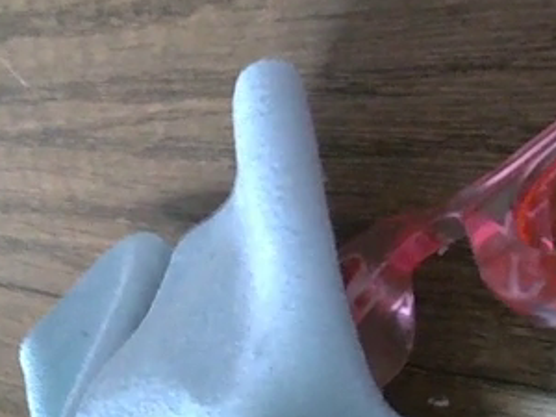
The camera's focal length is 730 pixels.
1. Tell me whether the point at (479, 369) is closer to the camera than the point at (288, 321).
no
2. Camera distance of the point at (67, 362)? (in millimeters) No need to be exact.
115 mm
3. How far back from the lens is the point at (349, 136)? (in millimeters) No need to be exact.
109 mm
4. how far is it the point at (349, 136) to the point at (419, 10)
(in millimeters) No need to be exact.
21 mm
